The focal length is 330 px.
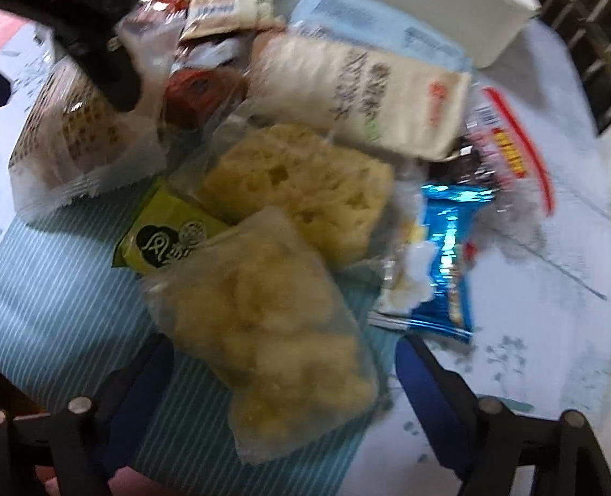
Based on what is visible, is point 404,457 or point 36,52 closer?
point 404,457

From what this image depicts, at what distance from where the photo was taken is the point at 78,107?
11.7 cm

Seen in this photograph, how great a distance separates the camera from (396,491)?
142 millimetres

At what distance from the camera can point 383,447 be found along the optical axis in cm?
15.0

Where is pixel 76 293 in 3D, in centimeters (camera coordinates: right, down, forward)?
(-12.7, 2.6, 15.0)

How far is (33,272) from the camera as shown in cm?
14.8

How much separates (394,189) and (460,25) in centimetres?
20.1

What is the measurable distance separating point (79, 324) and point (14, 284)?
2.32 inches

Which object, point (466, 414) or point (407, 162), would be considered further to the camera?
point (407, 162)

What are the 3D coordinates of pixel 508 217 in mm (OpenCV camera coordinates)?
(147, -22, 205)

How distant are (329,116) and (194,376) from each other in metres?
0.147

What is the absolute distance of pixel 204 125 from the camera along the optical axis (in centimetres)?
15.8

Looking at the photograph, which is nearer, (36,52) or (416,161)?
(416,161)

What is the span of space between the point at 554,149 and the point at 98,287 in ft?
1.256

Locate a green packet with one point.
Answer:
(164, 243)

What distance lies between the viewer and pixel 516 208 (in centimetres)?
20.9

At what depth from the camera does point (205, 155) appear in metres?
0.156

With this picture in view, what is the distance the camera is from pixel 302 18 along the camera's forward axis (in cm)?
19.9
